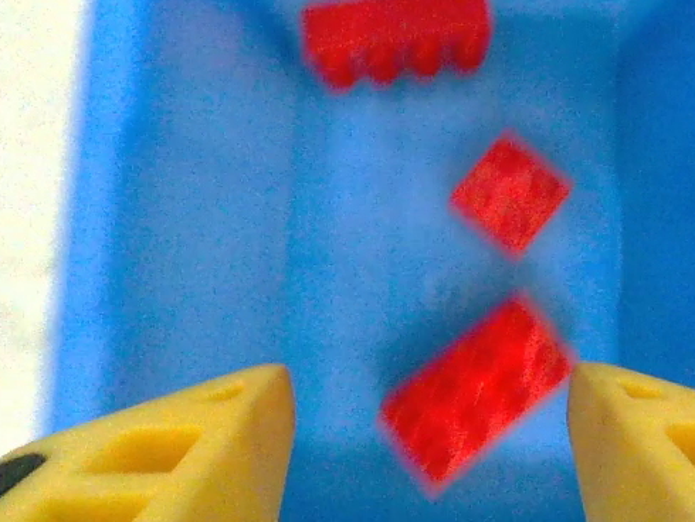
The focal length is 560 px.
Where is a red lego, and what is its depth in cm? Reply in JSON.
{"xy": [504, 366], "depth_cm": 18.4}
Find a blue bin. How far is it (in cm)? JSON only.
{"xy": [690, 50], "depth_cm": 15.8}
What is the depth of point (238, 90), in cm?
16.1
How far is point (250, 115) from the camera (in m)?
0.170
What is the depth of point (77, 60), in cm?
22.5
